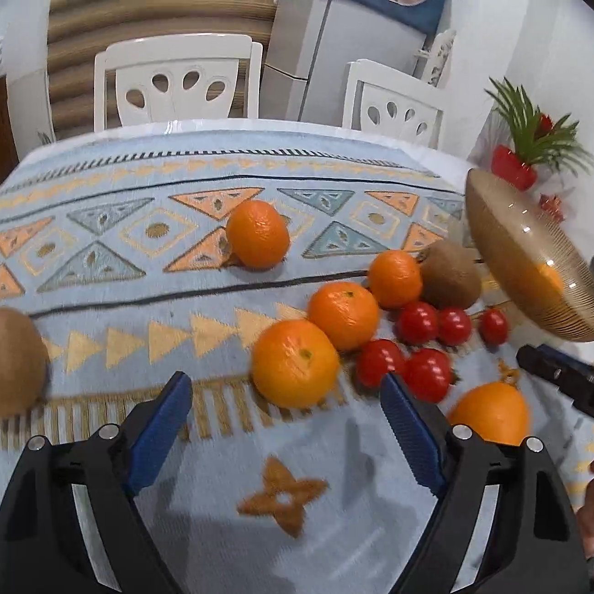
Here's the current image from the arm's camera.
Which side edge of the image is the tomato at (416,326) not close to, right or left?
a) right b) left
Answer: b
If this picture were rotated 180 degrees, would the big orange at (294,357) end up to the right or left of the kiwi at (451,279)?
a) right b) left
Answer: a
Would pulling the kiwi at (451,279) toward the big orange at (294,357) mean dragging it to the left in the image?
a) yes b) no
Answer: a
